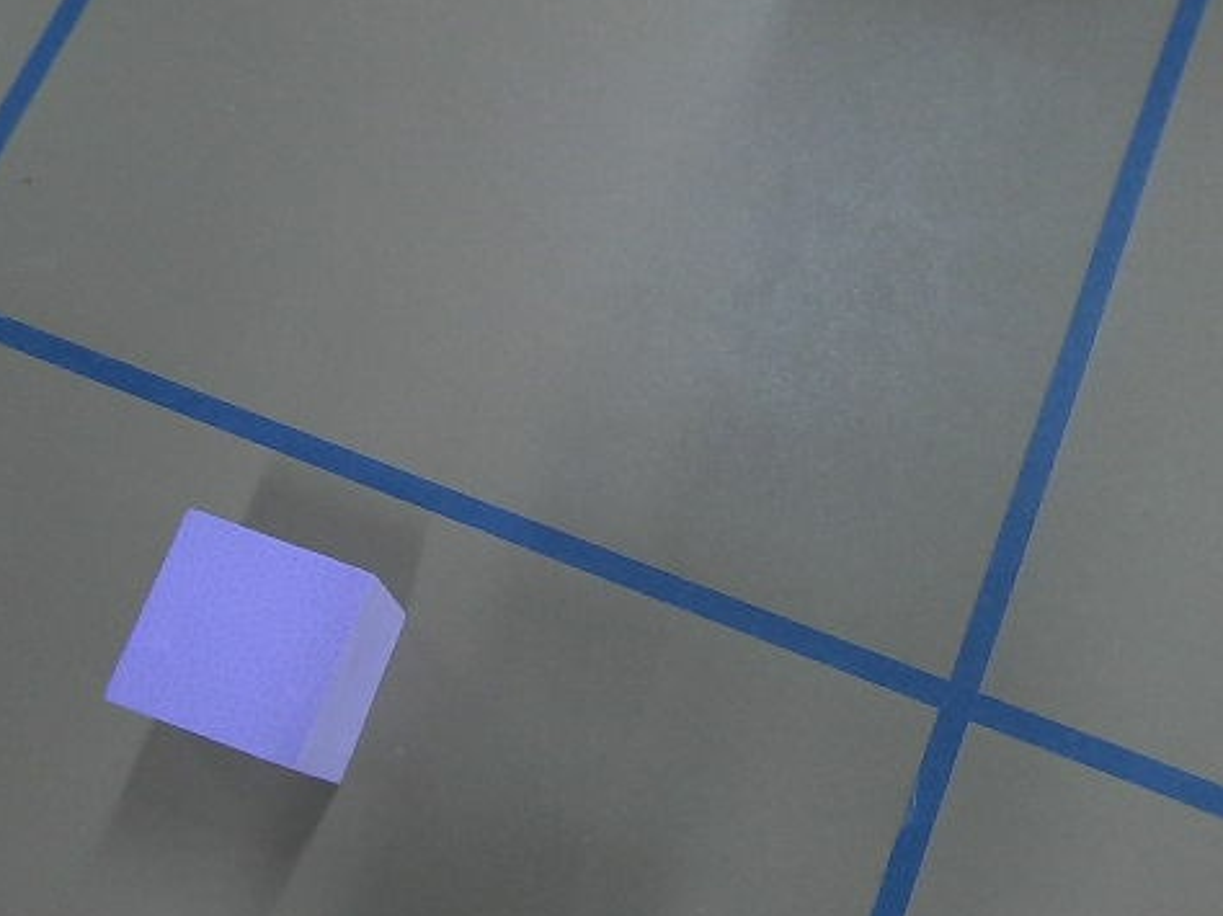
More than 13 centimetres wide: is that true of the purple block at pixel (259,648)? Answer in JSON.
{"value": false}
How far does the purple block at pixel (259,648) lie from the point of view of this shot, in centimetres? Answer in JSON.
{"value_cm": 34.8}
